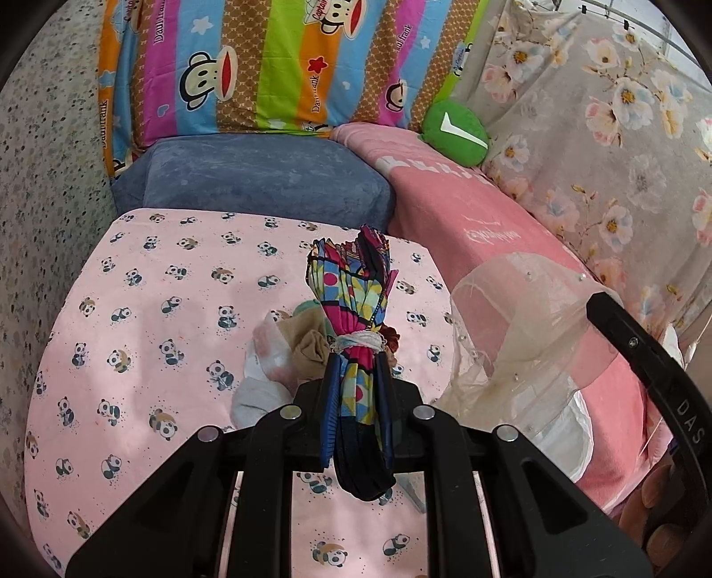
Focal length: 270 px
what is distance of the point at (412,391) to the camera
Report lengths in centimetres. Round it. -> 9 cm.
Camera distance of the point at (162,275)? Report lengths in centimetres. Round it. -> 33 cm.
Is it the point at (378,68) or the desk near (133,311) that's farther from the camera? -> The point at (378,68).
